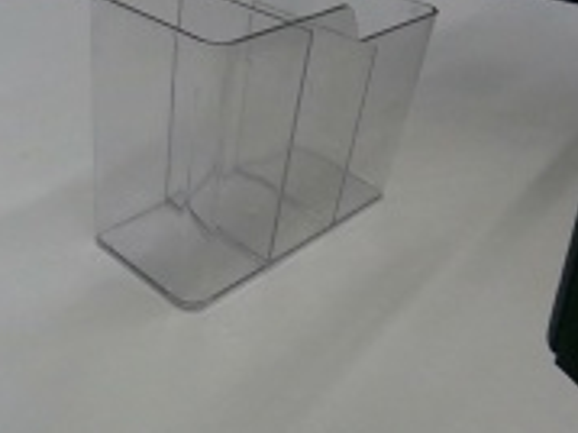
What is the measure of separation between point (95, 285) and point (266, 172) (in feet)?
0.256

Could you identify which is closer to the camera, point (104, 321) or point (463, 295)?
point (104, 321)

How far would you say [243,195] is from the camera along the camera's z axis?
24.2 cm

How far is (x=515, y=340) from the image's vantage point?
0.271 meters

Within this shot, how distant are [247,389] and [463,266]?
0.385ft

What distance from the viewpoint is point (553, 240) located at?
328 millimetres

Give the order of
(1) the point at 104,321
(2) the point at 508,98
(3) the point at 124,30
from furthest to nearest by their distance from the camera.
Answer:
(2) the point at 508,98 → (1) the point at 104,321 → (3) the point at 124,30

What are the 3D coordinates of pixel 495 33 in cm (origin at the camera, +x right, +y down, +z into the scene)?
(14.3, -13.0, 53.9)

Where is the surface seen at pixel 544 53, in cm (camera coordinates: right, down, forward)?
(16.8, -11.0, 51.7)

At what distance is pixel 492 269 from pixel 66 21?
32.8cm

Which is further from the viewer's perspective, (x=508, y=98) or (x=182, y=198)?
(x=508, y=98)

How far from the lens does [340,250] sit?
302mm

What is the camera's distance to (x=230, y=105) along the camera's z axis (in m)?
0.211

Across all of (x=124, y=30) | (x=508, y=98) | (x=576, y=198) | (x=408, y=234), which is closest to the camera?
(x=124, y=30)

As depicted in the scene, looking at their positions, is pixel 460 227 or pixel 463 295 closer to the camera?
pixel 463 295

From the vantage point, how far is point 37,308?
0.244 m

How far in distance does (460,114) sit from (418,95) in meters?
0.029

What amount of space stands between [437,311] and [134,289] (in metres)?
0.115

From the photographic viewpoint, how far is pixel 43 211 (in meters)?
0.292

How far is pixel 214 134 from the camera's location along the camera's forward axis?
0.214 m

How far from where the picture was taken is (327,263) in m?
0.292

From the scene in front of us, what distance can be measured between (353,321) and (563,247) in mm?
113

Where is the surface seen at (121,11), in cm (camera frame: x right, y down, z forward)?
(-5.2, -6.4, 21.5)
